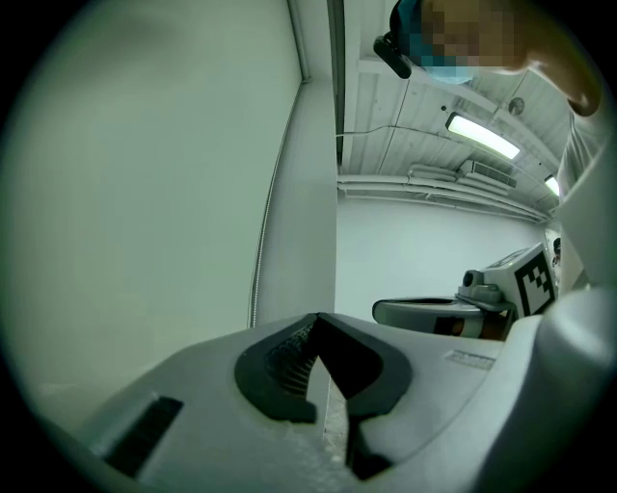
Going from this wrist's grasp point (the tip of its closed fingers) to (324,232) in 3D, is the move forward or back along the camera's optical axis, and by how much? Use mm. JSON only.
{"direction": "forward", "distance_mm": 263}

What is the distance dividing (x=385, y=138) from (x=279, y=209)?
5.341 feet

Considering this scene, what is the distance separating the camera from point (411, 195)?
1743 millimetres

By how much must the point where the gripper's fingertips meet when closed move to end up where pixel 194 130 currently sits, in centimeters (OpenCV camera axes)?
(-16.4, -20.8, 2.2)

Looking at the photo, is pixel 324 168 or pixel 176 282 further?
pixel 324 168

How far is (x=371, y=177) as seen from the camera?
1.38m

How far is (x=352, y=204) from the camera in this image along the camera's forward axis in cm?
184.0

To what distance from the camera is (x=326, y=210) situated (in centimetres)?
38.7

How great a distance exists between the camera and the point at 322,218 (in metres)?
0.38

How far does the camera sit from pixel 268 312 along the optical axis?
342mm

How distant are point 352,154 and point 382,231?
1026mm

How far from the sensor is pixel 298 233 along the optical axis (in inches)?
15.04

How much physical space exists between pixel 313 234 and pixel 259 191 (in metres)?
0.18

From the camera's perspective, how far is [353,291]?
5.294ft

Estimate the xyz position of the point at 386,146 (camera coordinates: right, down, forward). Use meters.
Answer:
(0.859, -1.133, 1.363)

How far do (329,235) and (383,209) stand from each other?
1.76 m

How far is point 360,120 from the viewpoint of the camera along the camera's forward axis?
1111mm

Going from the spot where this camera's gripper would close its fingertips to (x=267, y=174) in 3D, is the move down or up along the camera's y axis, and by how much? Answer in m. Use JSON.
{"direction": "up", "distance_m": 0.261}

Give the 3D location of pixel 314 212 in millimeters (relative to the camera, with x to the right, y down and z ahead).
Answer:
(11, -92, 391)

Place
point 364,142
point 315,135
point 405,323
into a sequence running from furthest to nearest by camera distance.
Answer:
point 364,142 > point 315,135 > point 405,323

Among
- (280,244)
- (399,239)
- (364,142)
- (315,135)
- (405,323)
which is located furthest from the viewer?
(399,239)

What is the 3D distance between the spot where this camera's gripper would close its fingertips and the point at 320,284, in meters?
0.24

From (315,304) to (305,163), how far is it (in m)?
0.42

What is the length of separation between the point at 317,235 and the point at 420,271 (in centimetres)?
189.4

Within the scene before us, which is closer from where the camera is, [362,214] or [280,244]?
[280,244]

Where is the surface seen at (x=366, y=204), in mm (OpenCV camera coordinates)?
(745, -550, 1826)

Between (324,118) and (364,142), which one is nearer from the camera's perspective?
(324,118)
